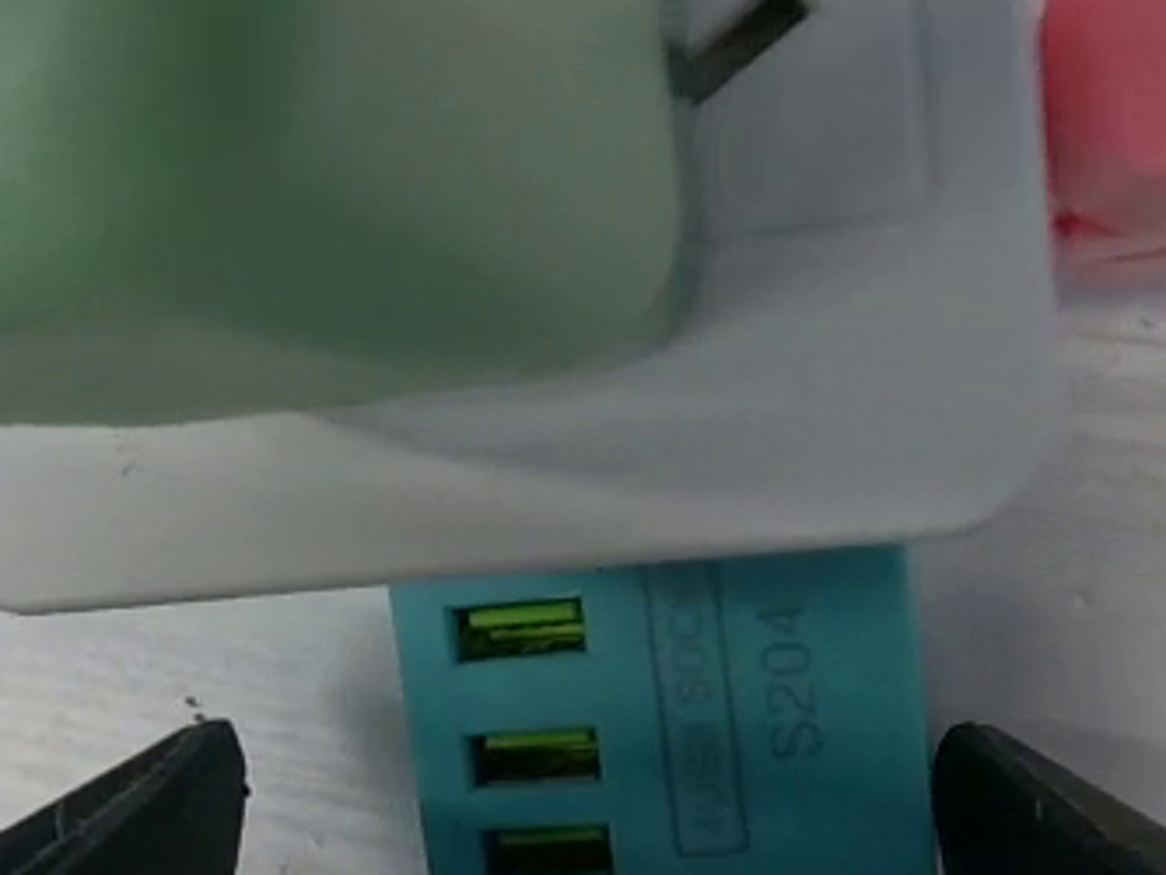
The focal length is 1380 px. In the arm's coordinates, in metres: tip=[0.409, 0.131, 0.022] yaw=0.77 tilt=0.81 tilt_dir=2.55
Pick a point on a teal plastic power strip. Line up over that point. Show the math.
Teal plastic power strip: at (667, 757)
Where the gripper would land: (585, 761)
Gap right in the image ~ 0.012 m
Gap up in the image ~ 0.004 m
Image right, in the arm's axes = (cos(yaw), sin(yaw)) = (cos(0.77), sin(0.77)) = (0.718, 0.696)
Image up, in the arm's axes = (-sin(yaw), cos(yaw)) = (-0.696, 0.718)
Move = gap right * image right + gap up * image up = 0.012 * (0.718, 0.696) + 0.004 * (-0.696, 0.718) = (0.006, 0.011) m
New position = tip + move = (0.409, 0.131) + (0.006, 0.011) = (0.415, 0.142) m
Distance to move = sqrt(0.006**2 + 0.011**2) = 0.013 m
Lined up before moving (within 0.02 m)? 0.013 < 0.02, so yes
